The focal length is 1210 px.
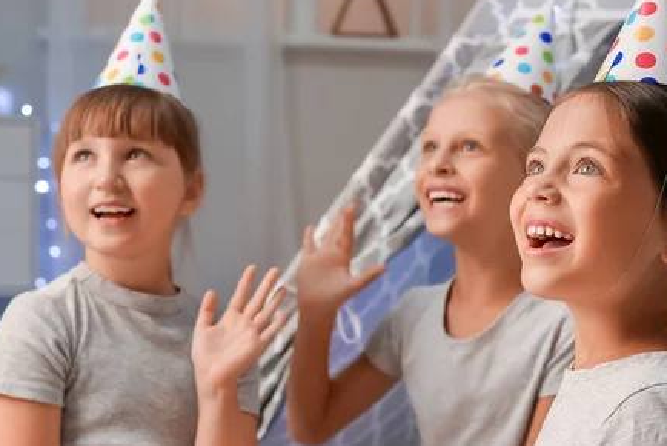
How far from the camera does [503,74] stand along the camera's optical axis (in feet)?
5.17

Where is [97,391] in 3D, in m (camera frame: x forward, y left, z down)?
(1.20, 0.23, 0.17)

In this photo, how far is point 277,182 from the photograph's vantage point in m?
3.43

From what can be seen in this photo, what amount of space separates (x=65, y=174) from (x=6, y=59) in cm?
226

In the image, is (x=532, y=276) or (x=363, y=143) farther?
(x=363, y=143)

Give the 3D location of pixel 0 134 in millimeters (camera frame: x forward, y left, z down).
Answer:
(3148, 867, -230)

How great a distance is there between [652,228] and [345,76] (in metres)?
2.72

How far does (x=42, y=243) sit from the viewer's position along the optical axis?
3.28 m

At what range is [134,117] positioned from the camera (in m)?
1.28

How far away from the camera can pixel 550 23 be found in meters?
1.64

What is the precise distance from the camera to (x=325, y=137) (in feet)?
11.6

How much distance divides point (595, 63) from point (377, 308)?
1.61 ft

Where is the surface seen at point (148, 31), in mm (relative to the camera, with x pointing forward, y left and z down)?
(1392, 213, -220)

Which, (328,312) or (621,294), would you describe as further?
(328,312)

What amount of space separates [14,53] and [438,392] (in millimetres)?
2360

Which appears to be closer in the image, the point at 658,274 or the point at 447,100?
the point at 658,274

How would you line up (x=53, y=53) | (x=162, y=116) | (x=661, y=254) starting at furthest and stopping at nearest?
(x=53, y=53)
(x=162, y=116)
(x=661, y=254)

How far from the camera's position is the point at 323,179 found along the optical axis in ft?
11.6

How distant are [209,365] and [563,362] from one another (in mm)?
392

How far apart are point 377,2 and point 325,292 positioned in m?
2.19

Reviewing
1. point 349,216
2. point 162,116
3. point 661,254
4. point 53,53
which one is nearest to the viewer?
point 661,254

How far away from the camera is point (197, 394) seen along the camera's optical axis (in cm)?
126

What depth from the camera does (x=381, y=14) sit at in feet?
11.7
